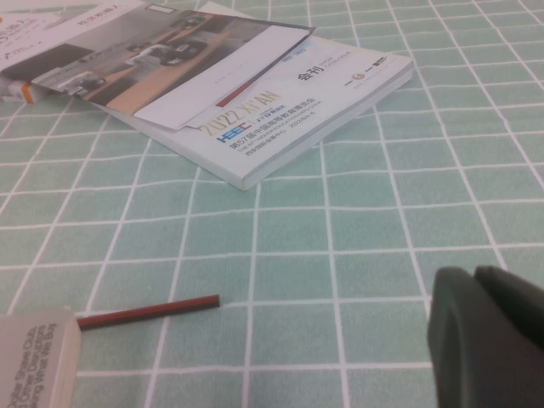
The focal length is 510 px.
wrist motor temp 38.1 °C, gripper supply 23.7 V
Is pixel [71, 187] at less than 100 cm from the camera? Format: JSON
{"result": true}
For this image, determine the depth of the point seen at [365, 221]. Measure in centimetres. Format: JSON
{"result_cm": 33.3}
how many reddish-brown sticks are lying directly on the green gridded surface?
just one
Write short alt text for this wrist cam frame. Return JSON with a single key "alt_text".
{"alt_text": "Printed magazines and a thin reddish-brown stick on a pale green surface with a white grid"}
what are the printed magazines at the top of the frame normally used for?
They're for reading, to get information from their text and pictures.
So how far is the point seen at [365, 221] from pixel [427, 212] in centimetres? Format: JSON
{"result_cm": 4.0}
Camera distance of pixel [134, 247] in centimetres? Format: JSON
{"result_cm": 33.7}
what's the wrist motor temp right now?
38.1 °C
